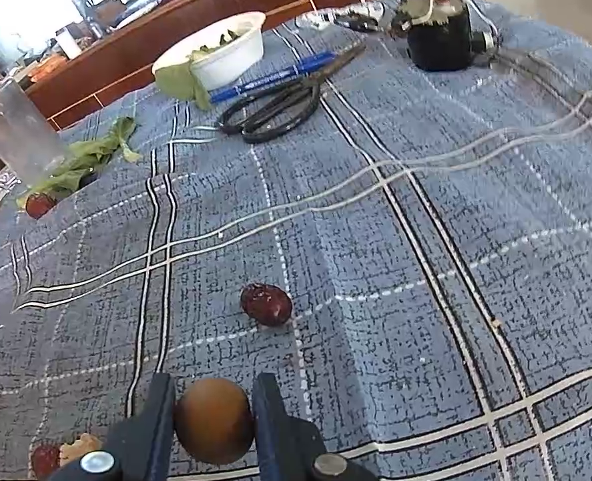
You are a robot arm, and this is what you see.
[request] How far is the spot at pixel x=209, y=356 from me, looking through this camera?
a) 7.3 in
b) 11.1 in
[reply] a)
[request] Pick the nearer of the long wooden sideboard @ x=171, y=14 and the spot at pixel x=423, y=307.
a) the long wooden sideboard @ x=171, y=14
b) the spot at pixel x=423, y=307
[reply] b)
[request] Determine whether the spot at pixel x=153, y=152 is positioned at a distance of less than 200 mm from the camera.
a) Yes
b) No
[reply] b)
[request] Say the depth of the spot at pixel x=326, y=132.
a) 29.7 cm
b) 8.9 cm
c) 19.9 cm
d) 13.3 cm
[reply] a)
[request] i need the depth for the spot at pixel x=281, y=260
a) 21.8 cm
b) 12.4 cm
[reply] a)
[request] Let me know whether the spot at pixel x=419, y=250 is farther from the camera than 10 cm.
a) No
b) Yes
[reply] b)
